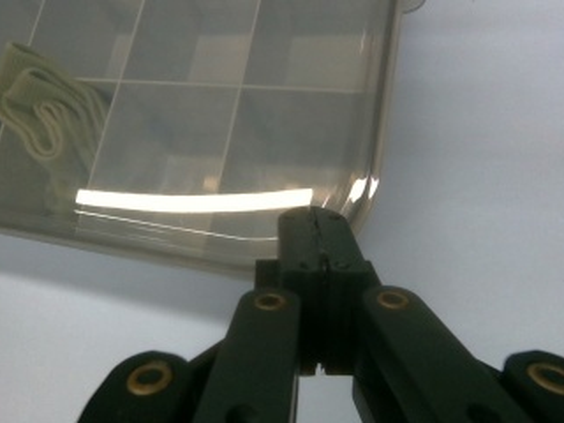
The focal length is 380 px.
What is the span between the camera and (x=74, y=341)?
0.21 metres

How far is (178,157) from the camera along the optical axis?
217 millimetres

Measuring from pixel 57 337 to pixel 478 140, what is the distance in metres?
0.25

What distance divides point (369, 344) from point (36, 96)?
0.615ft

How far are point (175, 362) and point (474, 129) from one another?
0.18 meters

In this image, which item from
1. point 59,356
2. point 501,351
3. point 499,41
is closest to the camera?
point 501,351

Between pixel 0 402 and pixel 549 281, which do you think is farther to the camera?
pixel 0 402

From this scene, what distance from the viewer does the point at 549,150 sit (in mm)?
179

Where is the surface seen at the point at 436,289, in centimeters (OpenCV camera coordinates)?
(7.2, 3.6, 18.0)

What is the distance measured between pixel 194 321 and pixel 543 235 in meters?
0.17

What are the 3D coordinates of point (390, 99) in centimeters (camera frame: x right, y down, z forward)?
(5.5, -5.7, 19.7)

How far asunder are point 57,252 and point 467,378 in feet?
0.79

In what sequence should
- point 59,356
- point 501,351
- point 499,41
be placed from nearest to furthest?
1. point 501,351
2. point 499,41
3. point 59,356

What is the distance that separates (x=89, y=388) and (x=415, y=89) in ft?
0.78

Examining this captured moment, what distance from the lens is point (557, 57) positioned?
0.19 metres

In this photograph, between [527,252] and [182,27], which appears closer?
[527,252]

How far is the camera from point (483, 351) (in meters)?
0.17

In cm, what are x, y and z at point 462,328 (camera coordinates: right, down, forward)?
(8.1, 5.3, 17.4)

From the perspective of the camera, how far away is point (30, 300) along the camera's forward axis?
0.23m

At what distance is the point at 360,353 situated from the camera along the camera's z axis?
74mm

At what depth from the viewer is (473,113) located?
7.49 inches

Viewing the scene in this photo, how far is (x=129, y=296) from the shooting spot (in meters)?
0.21

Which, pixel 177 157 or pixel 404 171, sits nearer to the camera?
pixel 404 171
